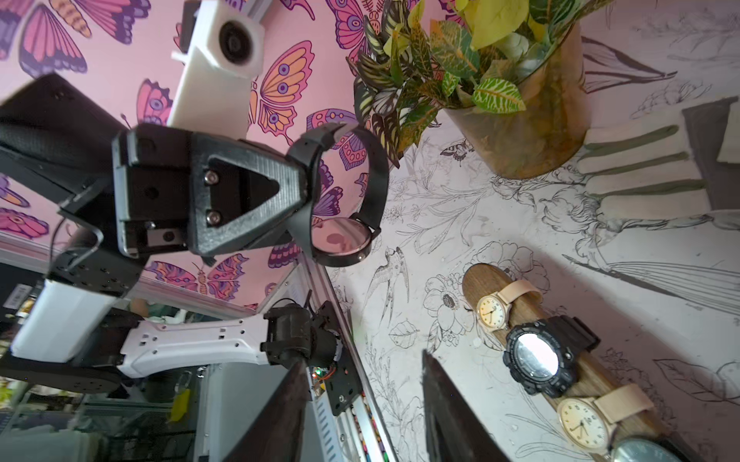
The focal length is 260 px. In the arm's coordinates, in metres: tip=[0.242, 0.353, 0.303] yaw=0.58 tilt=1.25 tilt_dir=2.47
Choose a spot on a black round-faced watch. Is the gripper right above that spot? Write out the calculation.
Black round-faced watch: pixel (545, 343)
Where the gripper would land: (563, 419)
Offset right in the image ≈ 0.027 m (measured parallel to the ground, though from here the point appears left of the landing spot)
Offset up in the image ≈ 0.043 m
Image right, in the arm's axes = (cos(yaw), sin(yaw)) = (cos(0.58), sin(0.58)) = (0.836, 0.548)
Image up, in the arm's axes = (-sin(yaw), cos(yaw)) = (-0.548, 0.836)
Move = offset right · image right + offset up · image up = 0.027 · (0.836, 0.548) + 0.043 · (-0.548, 0.836) = (-0.001, 0.051) m
Goal = tip + move = (0.242, 0.353) + (-0.001, 0.051) = (0.241, 0.404) m
Length of the move = √((-0.001)² + 0.051²) = 0.051 m
Lined up (within 0.02 m)? 0.051 ≥ 0.02, so no
